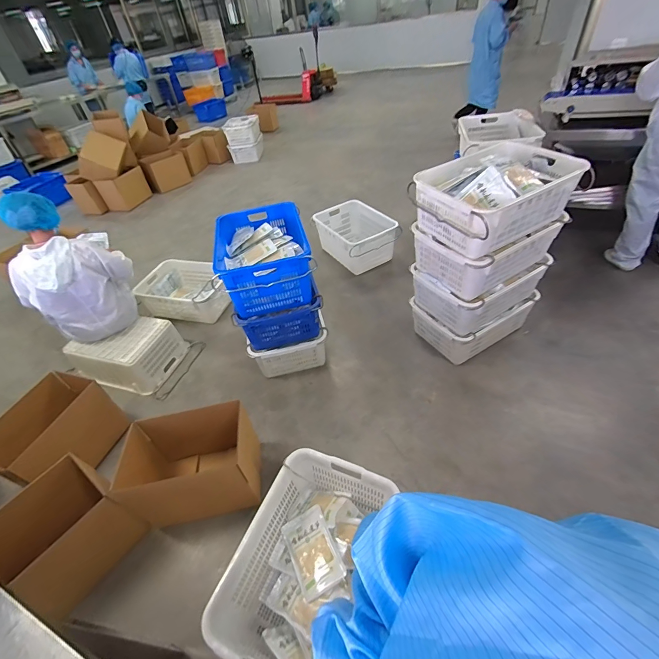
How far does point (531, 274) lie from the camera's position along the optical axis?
66.80 inches

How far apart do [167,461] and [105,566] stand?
0.425 metres

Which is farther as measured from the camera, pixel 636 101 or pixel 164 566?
pixel 636 101

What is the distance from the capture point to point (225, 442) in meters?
1.686

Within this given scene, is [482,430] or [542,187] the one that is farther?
[482,430]

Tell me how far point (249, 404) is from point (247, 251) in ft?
2.641

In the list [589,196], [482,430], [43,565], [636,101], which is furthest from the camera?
[589,196]

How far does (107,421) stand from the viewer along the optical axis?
1730 mm

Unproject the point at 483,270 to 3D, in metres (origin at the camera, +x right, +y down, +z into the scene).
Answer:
(0.659, -0.253, 1.465)

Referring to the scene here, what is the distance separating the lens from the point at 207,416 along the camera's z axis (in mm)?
1619

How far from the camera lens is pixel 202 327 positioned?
244.1 centimetres

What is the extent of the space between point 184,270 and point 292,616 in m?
2.352

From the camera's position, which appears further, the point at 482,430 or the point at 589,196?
the point at 589,196

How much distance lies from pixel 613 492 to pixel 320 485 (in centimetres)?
119.8

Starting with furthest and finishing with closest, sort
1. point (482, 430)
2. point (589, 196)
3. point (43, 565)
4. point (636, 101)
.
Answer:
point (589, 196), point (636, 101), point (482, 430), point (43, 565)

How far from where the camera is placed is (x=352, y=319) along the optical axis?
89.19 inches

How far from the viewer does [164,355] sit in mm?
2109

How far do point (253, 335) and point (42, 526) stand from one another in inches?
45.89

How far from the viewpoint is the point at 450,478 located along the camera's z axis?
1.463 m

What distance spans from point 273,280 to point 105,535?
124.4 centimetres

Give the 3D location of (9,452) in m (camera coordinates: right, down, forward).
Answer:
(-1.494, 0.575, 1.595)

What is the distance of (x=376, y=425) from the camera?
176.9 centimetres

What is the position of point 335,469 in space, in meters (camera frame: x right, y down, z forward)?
(0.021, 0.529, 1.289)
